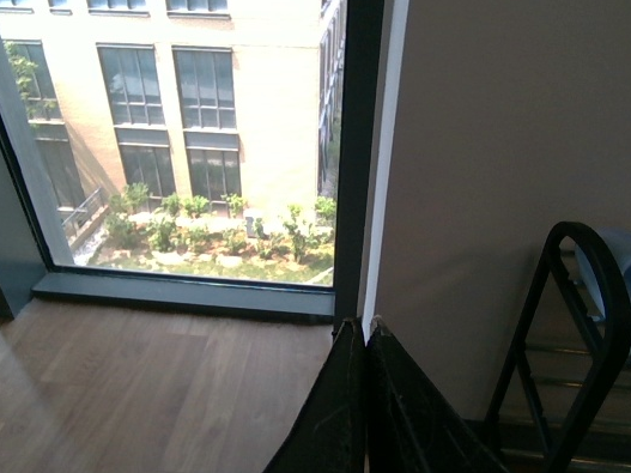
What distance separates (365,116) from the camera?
0.742 m

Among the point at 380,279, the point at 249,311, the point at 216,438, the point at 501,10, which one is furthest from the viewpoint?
the point at 249,311

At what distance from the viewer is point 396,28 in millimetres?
531

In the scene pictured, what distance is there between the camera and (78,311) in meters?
1.199

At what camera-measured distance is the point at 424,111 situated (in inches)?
20.90

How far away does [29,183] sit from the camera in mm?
1144

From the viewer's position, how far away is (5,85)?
101.4 centimetres

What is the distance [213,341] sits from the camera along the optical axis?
111.3 centimetres

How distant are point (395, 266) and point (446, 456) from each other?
0.607 meters

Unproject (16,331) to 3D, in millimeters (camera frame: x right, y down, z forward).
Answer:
(-718, 227, 1143)

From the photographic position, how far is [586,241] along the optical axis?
48.1 centimetres

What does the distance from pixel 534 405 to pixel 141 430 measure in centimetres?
70.8

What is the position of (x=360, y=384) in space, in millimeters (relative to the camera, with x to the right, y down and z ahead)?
(7, 24, 77)

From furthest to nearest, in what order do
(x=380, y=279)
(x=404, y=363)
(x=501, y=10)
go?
(x=380, y=279) > (x=501, y=10) > (x=404, y=363)

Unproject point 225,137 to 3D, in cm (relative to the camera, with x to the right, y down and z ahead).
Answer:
(-19.2, -21.3, 102.5)

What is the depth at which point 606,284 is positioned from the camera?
17.48 inches

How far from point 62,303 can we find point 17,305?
0.334ft

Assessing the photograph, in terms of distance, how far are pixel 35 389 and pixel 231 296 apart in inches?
18.44

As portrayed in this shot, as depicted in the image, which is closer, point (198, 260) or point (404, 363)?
point (404, 363)

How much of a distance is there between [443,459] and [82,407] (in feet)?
3.505

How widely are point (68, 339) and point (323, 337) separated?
1.964 feet

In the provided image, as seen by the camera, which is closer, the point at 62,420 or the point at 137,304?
the point at 62,420

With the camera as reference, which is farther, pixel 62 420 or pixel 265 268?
pixel 265 268
